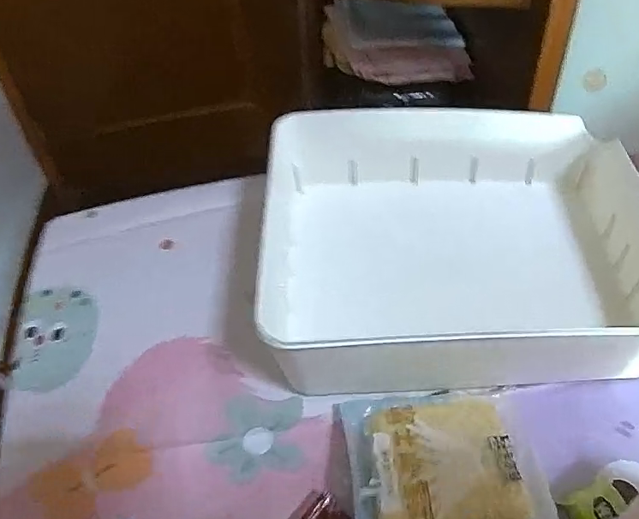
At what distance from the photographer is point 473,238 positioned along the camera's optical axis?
475mm

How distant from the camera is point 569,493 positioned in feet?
1.039

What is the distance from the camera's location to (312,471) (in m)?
0.347

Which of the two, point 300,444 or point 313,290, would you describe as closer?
point 300,444

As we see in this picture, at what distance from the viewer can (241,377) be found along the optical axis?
0.401 m

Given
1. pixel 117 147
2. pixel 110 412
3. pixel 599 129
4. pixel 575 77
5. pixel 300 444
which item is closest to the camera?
pixel 300 444

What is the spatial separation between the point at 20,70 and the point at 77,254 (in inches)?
45.02

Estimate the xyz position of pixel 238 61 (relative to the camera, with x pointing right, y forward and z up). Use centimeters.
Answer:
(-22.8, 139.4, 56.1)

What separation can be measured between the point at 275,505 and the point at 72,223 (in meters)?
0.385

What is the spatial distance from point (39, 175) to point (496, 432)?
1.639m

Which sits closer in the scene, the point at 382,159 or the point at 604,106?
the point at 382,159

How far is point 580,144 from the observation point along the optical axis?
475mm

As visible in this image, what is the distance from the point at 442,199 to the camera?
0.510m

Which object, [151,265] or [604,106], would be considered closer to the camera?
[151,265]

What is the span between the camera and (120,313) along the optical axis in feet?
1.492

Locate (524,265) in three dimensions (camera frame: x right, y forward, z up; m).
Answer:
(0.183, 0.453, 0.000)

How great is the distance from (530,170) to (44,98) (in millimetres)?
1406

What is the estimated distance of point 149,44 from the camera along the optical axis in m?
1.316

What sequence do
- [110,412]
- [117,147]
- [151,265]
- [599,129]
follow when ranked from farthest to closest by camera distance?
[117,147] → [599,129] → [151,265] → [110,412]

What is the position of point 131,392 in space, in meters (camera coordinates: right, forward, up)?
(-0.155, 0.401, -0.102)

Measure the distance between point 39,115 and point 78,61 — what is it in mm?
230

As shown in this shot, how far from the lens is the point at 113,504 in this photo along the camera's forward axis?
1.119 ft

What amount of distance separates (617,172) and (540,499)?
0.313 m
